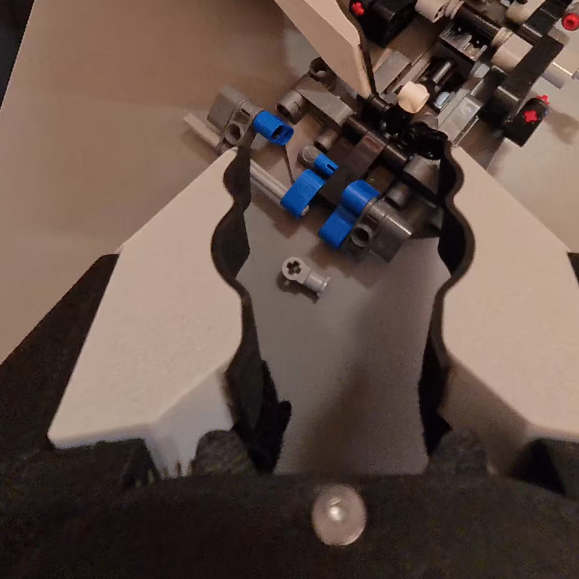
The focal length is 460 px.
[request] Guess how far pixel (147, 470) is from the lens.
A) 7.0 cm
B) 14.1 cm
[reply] A
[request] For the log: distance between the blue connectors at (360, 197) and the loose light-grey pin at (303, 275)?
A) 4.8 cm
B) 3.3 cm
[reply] B
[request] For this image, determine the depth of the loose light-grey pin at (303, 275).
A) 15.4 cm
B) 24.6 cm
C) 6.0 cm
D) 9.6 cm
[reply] A
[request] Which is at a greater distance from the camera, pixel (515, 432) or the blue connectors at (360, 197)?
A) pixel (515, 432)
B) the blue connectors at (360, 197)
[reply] B
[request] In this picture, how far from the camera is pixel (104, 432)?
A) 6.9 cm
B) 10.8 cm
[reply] A
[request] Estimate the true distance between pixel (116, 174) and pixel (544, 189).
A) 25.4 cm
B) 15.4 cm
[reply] B
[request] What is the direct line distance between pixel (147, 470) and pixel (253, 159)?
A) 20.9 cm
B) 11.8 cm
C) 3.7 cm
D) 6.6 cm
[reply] B
